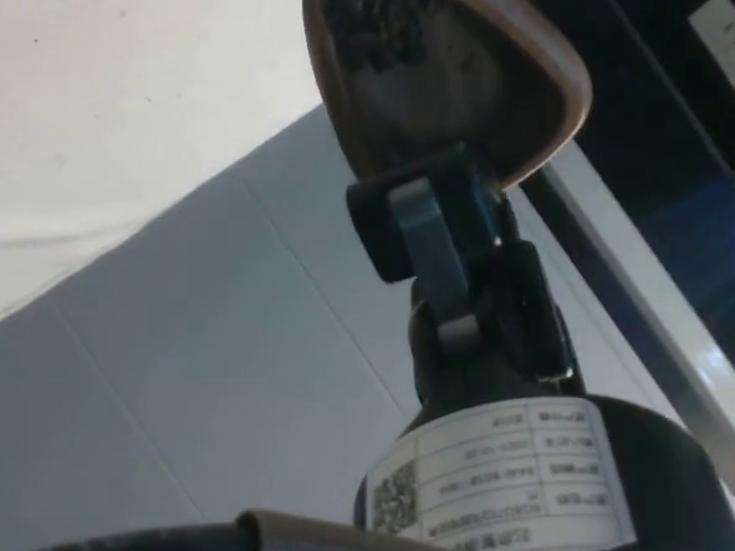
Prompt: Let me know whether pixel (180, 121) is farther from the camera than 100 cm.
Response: No.

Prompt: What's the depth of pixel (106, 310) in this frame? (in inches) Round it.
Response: 56 in.

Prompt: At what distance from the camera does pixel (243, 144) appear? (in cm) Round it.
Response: 75 cm.

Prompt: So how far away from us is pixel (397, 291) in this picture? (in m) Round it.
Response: 1.43 m.

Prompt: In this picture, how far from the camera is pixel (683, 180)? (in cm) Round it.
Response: 248 cm.

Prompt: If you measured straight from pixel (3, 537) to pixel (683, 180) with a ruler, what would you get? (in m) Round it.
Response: 2.16 m.

